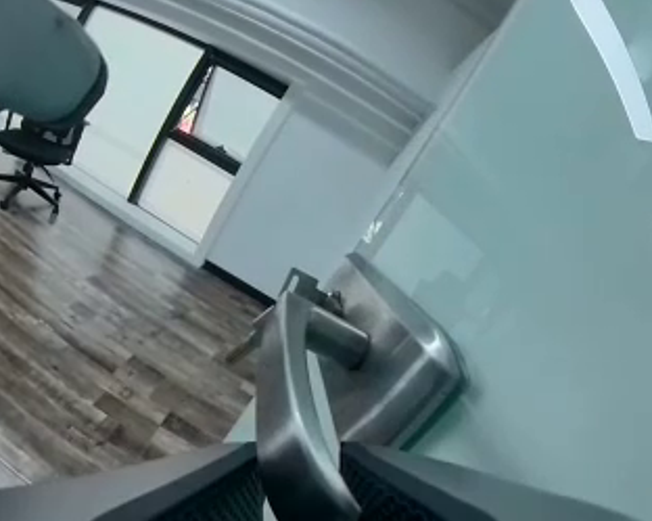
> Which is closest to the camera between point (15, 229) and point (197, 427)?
point (197, 427)
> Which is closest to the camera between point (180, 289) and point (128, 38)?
point (180, 289)
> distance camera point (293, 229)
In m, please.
approximately 2.72 m
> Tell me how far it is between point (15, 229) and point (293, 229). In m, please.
approximately 2.10 m
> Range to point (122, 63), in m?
approximately 2.74 m
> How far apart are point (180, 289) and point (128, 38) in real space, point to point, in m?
approximately 2.86 m
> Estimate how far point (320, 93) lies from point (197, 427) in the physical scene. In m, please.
approximately 2.57 m
